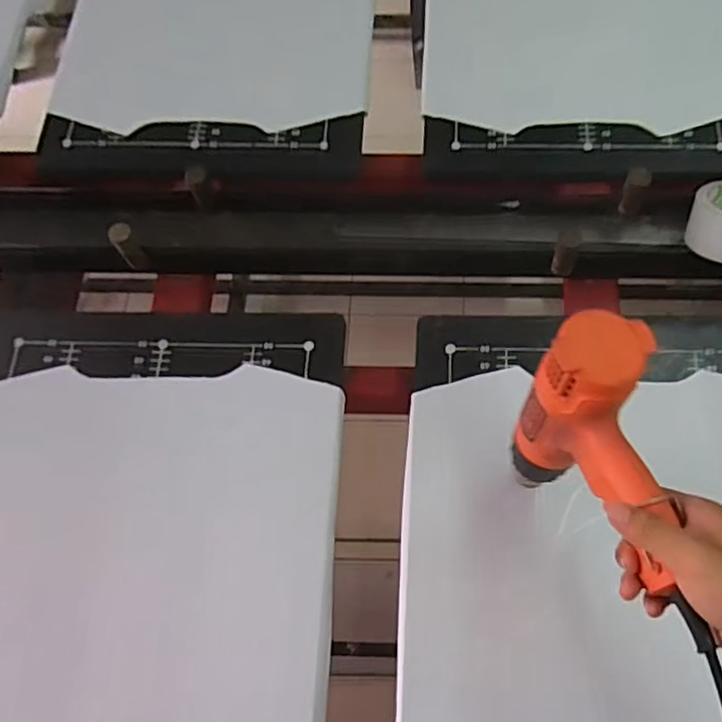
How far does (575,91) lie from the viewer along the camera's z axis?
818 mm

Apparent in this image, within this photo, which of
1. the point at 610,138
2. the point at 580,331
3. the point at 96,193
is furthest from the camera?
the point at 96,193

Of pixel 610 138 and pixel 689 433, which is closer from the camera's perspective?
pixel 689 433

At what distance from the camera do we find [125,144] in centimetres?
89.1

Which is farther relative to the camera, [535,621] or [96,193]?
[96,193]

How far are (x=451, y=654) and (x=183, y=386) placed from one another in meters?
0.399

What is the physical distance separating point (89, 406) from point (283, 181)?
1.176 feet

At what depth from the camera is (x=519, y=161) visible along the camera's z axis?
2.612 ft

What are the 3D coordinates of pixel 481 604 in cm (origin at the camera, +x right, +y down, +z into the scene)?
(11.4, 22.8, 53.8)

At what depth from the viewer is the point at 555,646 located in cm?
51.2

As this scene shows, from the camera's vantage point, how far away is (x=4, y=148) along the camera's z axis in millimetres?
952

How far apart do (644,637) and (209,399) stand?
502 millimetres

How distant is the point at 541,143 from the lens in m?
0.798

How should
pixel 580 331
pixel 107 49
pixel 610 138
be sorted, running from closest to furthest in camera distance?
pixel 580 331
pixel 610 138
pixel 107 49

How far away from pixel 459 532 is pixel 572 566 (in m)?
0.111

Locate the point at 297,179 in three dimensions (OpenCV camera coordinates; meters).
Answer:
(-0.070, -0.216, 0.834)

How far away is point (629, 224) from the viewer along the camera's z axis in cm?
72.2

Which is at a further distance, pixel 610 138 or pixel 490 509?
pixel 610 138

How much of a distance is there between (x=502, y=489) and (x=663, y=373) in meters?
0.218

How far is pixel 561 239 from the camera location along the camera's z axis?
0.664 m

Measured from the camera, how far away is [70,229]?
86.9 cm

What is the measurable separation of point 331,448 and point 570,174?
455mm

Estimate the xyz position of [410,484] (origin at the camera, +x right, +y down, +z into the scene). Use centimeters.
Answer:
(5.3, 12.6, 60.3)
